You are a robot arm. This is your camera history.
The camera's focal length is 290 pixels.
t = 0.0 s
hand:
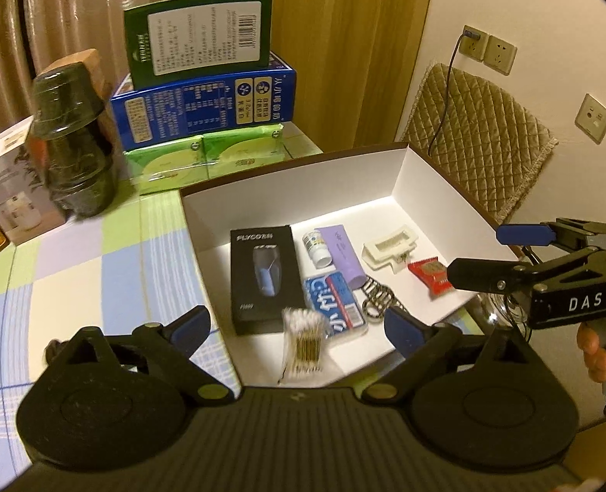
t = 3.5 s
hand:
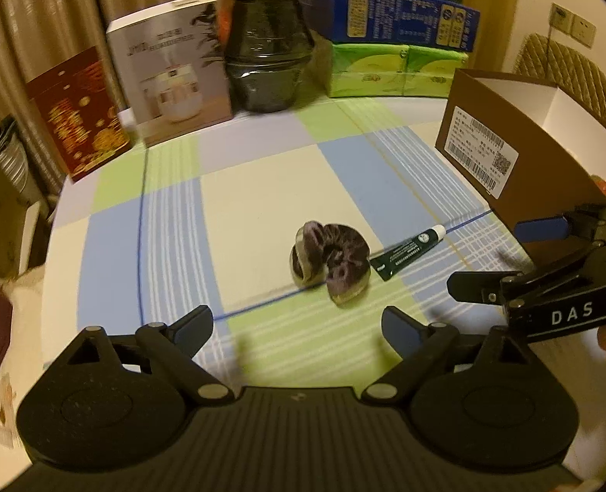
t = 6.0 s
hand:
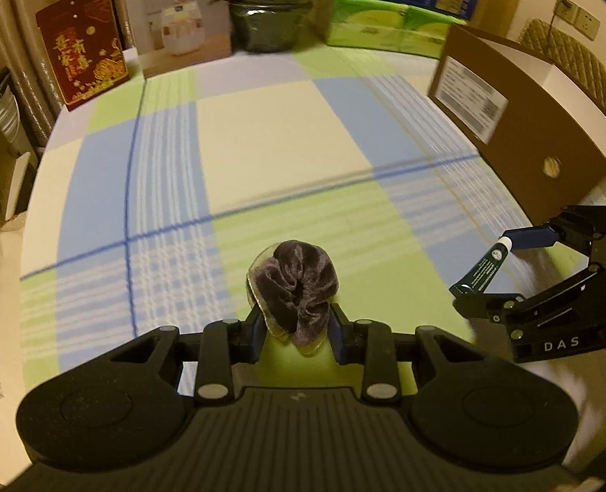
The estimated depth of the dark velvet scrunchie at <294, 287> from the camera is 14.3 cm.
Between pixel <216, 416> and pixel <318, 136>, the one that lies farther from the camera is pixel <318, 136>.
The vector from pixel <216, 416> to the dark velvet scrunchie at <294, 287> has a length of 9.3 cm.
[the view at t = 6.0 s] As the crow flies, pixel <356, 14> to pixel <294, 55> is 12.4 cm.
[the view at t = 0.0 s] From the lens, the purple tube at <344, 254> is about 37.6 cm away.
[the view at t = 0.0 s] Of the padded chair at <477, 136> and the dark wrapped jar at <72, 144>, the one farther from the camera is the padded chair.
